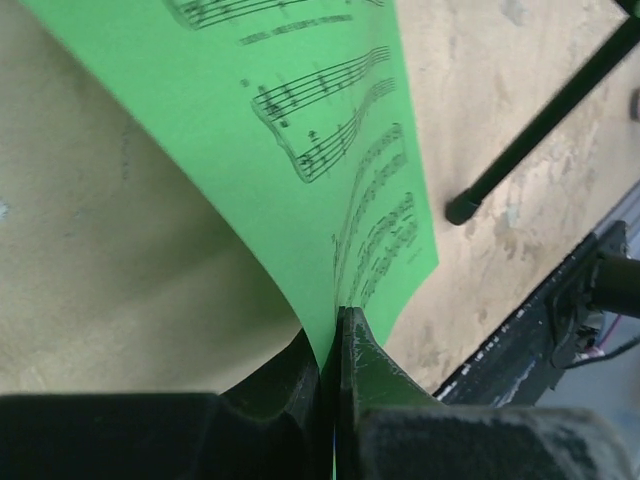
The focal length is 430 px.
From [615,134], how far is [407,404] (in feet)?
1.775

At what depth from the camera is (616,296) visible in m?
0.417

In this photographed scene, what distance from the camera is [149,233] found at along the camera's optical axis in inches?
7.14

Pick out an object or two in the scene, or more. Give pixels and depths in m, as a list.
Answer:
- tripod leg (552,110): 0.214 m

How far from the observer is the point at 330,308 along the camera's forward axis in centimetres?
13.0

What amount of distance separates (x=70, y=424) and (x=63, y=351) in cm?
15.8

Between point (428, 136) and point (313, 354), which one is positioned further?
point (428, 136)

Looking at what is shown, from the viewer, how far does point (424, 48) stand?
26.2 cm

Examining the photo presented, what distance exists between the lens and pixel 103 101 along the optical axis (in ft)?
0.543

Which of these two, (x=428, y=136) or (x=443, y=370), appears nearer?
(x=428, y=136)

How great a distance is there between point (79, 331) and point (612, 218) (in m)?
0.562

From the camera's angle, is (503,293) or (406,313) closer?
(406,313)

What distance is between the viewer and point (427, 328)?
303 mm

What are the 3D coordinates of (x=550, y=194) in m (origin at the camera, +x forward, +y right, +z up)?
(0.391, 0.221, 0.044)

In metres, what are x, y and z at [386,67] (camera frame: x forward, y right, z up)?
(0.222, 0.035, 0.090)

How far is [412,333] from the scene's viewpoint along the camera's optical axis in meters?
0.294

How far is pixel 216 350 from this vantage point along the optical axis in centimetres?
20.7
